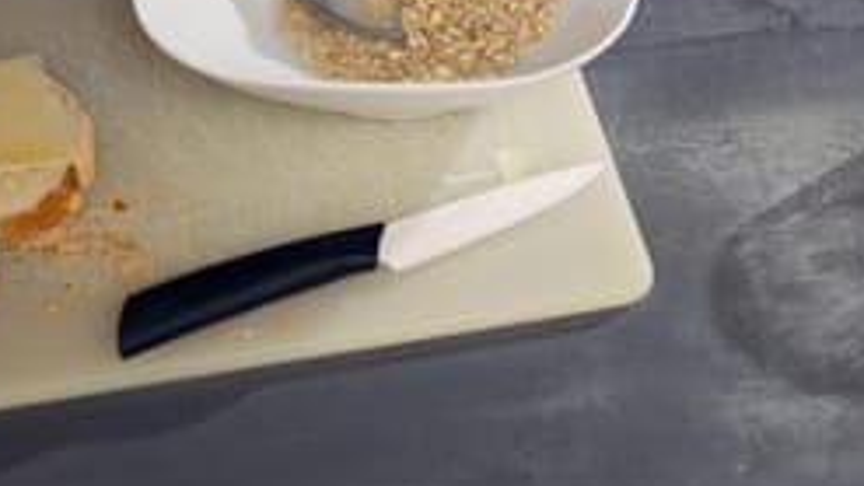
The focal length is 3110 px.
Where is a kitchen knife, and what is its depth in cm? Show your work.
Location: (334, 256)
Edge pixels: (120, 326), (596, 176)
Size in the image = sqrt((596 - 120)**2 + (326 - 176)**2) = 499 px
Actual size ~ 16.7 cm
Distance from the camera = focal length * actual size / size in the image = 3110 * 16.7 / 499 = 104.1 cm
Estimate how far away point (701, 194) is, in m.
1.09
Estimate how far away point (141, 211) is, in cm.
107.3
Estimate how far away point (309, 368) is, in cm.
102.9
